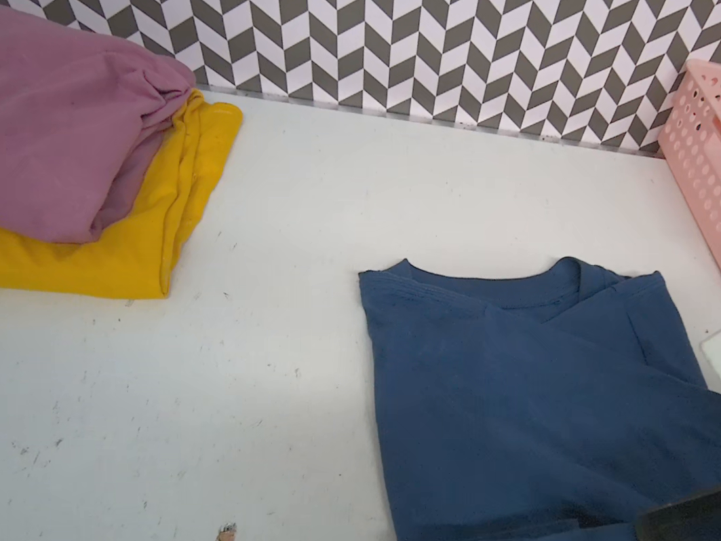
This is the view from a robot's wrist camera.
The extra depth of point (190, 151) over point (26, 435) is 0.126m.
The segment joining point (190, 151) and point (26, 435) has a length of 0.219m.
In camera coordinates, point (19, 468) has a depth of 0.260m.
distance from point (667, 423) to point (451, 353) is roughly 0.158m
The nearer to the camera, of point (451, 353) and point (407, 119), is point (451, 353).
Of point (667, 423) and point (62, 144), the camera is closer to point (667, 423).
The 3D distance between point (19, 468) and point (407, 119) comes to 0.423m.
